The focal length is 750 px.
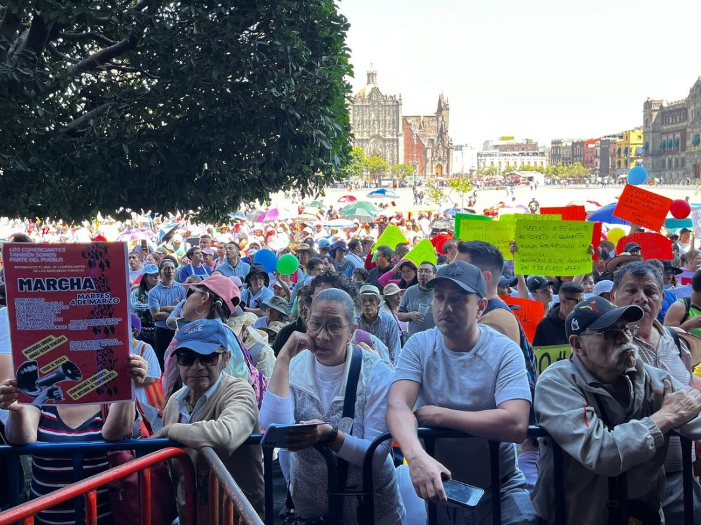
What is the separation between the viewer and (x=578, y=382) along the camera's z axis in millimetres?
2843

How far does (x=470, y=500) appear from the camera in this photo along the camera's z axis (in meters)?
2.60

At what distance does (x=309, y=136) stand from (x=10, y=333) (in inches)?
210

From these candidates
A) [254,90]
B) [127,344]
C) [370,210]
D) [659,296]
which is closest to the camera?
[127,344]

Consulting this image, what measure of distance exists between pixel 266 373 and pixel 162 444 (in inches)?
70.9

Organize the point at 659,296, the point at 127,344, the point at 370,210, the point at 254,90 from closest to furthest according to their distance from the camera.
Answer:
the point at 127,344, the point at 659,296, the point at 254,90, the point at 370,210

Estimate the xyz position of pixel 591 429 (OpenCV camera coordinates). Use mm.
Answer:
(871, 604, 2710)

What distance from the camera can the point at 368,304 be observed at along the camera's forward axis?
6.15 meters

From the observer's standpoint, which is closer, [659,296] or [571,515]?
[571,515]

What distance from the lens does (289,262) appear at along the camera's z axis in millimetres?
10105

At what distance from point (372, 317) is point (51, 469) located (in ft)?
11.0

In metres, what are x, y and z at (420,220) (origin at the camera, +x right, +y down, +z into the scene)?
(2.71, -1.65, 29.30)

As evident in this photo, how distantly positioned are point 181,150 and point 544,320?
4.07 meters

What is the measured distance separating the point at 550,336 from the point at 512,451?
2.20m

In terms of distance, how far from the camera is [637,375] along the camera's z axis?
114 inches

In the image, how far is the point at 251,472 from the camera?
320 centimetres

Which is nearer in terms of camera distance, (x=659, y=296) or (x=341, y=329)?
(x=341, y=329)

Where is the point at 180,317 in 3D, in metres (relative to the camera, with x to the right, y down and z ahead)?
(-1.26, 0.41, 5.58)

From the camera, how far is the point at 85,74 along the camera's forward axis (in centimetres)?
855

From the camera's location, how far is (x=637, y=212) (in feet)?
29.5

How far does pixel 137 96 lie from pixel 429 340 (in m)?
5.51

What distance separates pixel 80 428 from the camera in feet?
10.6

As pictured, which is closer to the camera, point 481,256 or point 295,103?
point 481,256
